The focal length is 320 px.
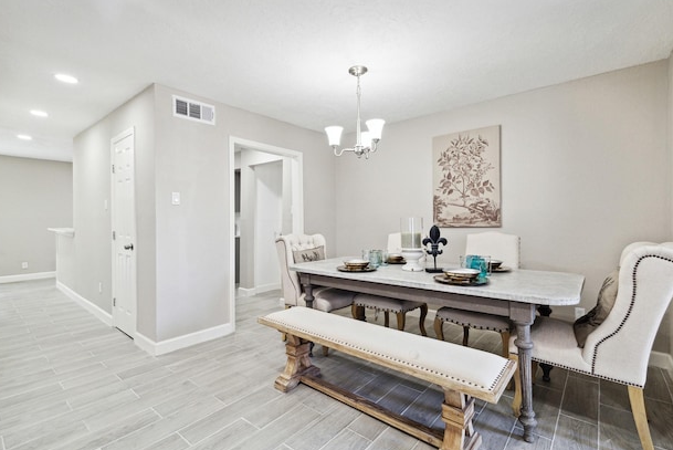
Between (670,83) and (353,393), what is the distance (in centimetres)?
330

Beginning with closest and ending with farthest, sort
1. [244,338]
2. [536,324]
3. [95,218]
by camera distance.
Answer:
1. [536,324]
2. [244,338]
3. [95,218]

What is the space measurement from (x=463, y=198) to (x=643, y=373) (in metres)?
2.27

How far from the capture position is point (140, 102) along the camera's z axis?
10.3ft

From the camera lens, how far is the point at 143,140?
10.1 ft

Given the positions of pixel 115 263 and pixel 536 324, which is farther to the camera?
pixel 115 263

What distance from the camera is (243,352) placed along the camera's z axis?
2.92 metres

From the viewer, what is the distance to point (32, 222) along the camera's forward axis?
646cm

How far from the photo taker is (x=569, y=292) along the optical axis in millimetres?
1685

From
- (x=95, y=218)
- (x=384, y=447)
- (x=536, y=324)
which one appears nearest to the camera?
(x=384, y=447)

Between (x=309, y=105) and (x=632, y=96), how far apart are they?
288 cm

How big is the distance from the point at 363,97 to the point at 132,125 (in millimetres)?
2355

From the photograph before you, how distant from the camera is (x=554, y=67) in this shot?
2681 millimetres

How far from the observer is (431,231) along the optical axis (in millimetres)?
2311

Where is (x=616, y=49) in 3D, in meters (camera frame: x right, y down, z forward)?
(2.08, -1.31, 2.40)

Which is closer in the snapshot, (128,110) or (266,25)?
(266,25)

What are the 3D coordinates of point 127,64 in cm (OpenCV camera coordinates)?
(-165, -127, 258)

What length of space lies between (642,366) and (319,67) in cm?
275

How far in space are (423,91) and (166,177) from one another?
8.39 feet

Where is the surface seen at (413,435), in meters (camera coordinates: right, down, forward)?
(0.41, 1.11, 1.72)

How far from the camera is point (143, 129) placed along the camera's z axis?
3085mm

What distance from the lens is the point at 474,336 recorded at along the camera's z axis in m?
3.21

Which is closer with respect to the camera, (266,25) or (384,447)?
(384,447)
